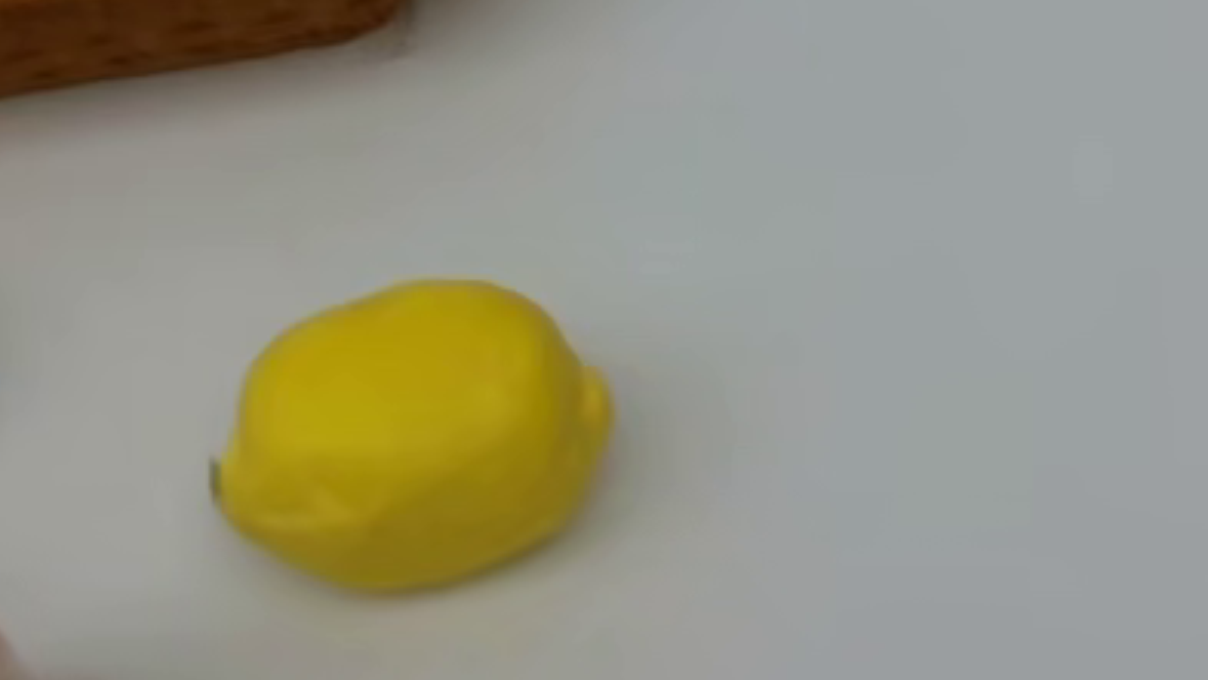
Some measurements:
Tell me the width of the yellow lemon located at (x=425, y=426) in the real world. approximately 8.8 centimetres
What is the depth value of the yellow lemon located at (x=425, y=426)? approximately 39.2 centimetres
